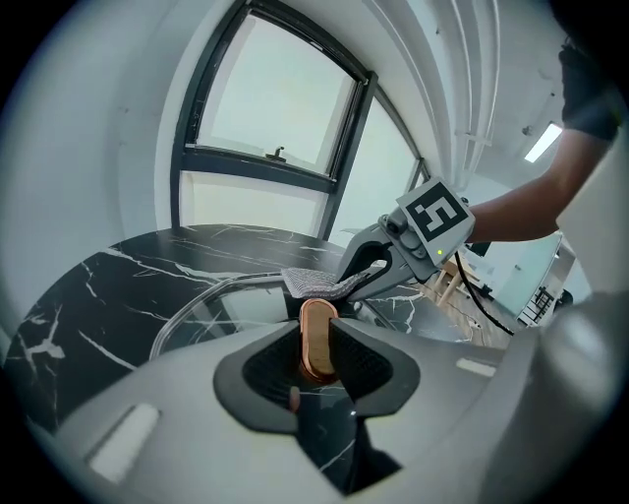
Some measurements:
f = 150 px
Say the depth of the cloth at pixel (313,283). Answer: About 7.5 in.
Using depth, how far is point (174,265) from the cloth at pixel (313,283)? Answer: About 9.5 in.
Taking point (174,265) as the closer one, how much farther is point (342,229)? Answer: About 45.5 in.
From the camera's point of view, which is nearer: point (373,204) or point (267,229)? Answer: Point (267,229).
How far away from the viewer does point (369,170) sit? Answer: About 47.6 in.
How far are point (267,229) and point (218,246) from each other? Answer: About 6.9 in.
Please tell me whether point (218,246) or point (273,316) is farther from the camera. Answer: Point (218,246).
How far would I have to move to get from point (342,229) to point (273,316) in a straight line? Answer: About 49.1 in.
